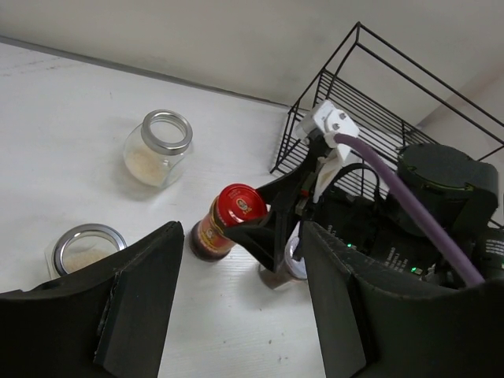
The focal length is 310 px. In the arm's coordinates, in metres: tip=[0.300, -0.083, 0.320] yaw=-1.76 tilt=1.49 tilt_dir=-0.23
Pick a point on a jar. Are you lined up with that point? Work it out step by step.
Jar: pixel (158, 146)
Going straight down, the gripper lands at: (145, 332)
Offset right in the image ≈ -0.038 m, ignoring height (the point only appears right of the landing spot because of the viewpoint)
Offset up in the image ≈ 0.209 m
Image right, in the arm's axes = (cos(yaw), sin(yaw)) = (cos(-1.76), sin(-1.76)) = (-0.188, -0.982)
Image up, in the arm's axes = (-sin(yaw), cos(yaw)) = (0.982, -0.188)
Move = offset right × image right + offset up × image up = -0.038 × (-0.188, -0.982) + 0.209 × (0.982, -0.188) = (0.212, -0.002) m
New position = tip + move = (0.300, -0.083) + (0.212, -0.002) = (0.512, -0.085) m
Length of the move = √(0.212² + (-0.002)²) = 0.212 m
Lined up (within 0.02 m)? 0.212 ≥ 0.02, so no
